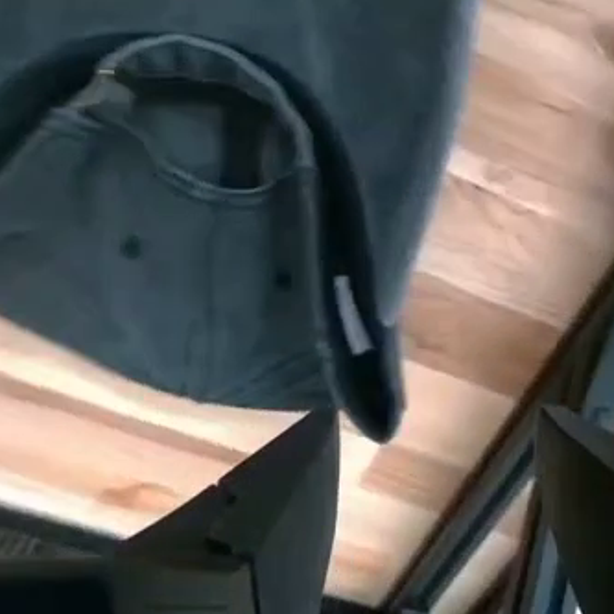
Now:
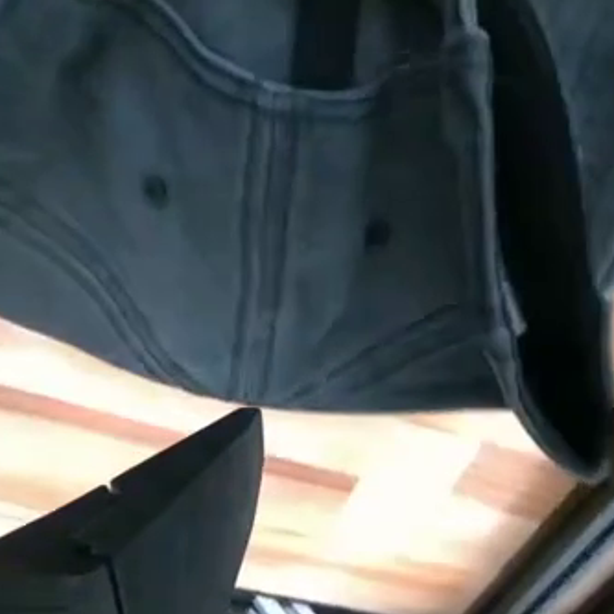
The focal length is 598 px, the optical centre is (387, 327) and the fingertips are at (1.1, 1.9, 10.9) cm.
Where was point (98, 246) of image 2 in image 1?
[95, 283]
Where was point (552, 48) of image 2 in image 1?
[355, 173]
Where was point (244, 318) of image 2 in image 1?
[191, 337]
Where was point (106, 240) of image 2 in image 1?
[99, 280]
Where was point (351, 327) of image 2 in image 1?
[267, 346]
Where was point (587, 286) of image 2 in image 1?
[373, 315]
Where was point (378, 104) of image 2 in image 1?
[274, 196]
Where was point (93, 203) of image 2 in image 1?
[91, 255]
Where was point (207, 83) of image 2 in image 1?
[159, 179]
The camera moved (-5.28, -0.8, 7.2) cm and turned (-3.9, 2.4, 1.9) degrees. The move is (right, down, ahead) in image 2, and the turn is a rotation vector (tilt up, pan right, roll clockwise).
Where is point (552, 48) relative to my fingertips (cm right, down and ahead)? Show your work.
Same point in image 1: (355, 173)
Lens distortion: small
With the camera's turn undone = (355, 173) rotated by (3.9, -2.4, -1.9) degrees = (323, 130)
Disparity in x = 323 - 552 = -229 px
Pixels from centre = 323 - 387 = -64 px
Depth = (focal length * move right - pixels from centre * move ahead) / disparity = (598 * (-5.28) - (-64) * 7.2) / (-229) = (-3157.44 - (-460.8)) / (-229) = -2696.64 / (-229) = 11.8 cm
Right of the camera = (x - centre x) * depth / focal length = (552 - 387) * 11.8 / 598 = 3.3 cm
Down from the camera = (y - centre y) * depth / focal length = (48 - 327) * 11.8 / 598 = -5.5 cm
Offset = (right, down, depth) - fingertips = (3.3, -5.5, 11.8) - (1.1, 1.9, 10.9) = (2.2, -7.4, 0.9) cm
Between the fingers? no
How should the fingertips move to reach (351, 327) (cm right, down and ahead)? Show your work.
Same point in image 1: (267, 346)
Lens distortion: small
With the camera's turn undone = (267, 346) rotated by (3.9, -2.4, -1.9) degrees = (241, 310)
Disparity in x = 241 - 351 = -110 px
Pixels from centre = 241 - 387 = -146 px
Depth = (focal length * move right - pixels from centre * move ahead) / disparity = (598 * (-5.28) - (-146) * 7.2) / (-110) = (-3157.44 - (-1051.2)) / (-110) = -2106.24 / (-110) = 19.1 cm
Right of the camera = (x - centre x) * depth / focal length = (351 - 387) * 19.1 / 598 = -1.1 cm
Down from the camera = (y - centre y) * depth / focal length = (327 - 327) * 19.1 / 598 = 0.0 cm
Offset = (right, down, depth) - fingertips = (-1.1, 0.0, 19.1) - (1.1, 1.9, 10.9) = (-2.2, -1.9, 8.2) cm
Between the fingers? no
